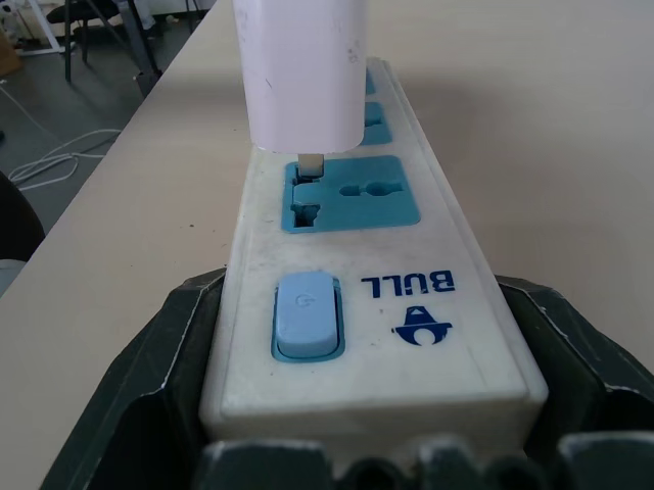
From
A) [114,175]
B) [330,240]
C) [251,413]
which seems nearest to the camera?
[251,413]

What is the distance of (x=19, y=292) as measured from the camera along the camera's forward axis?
15.4 cm

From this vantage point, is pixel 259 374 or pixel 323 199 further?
pixel 323 199

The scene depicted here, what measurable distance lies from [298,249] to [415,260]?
2.4 centimetres

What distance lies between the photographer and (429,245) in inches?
3.31

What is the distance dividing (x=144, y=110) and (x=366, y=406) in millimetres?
285

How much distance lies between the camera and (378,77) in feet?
0.55

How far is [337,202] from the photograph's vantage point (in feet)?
0.32

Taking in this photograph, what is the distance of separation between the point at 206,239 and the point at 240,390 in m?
0.12

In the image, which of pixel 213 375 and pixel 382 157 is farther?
pixel 382 157

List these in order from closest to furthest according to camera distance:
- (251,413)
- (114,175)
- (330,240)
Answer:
1. (251,413)
2. (330,240)
3. (114,175)

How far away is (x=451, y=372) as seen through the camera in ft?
0.21

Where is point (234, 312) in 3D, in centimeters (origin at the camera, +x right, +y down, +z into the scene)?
(-1.6, 1.3, 7.4)

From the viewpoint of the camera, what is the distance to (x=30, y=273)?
16.2 centimetres

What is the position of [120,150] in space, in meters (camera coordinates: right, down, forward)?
(-0.122, -0.057, 0.241)

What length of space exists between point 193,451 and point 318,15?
0.07 meters

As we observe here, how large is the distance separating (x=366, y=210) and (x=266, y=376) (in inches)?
1.78

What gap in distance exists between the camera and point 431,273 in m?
0.08

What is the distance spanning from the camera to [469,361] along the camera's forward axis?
65 millimetres

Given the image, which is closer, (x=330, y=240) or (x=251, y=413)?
(x=251, y=413)

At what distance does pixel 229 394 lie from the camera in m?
0.06

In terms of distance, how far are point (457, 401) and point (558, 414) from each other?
17mm

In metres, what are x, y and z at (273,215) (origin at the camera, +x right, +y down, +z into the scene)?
(-0.012, -0.007, 0.095)
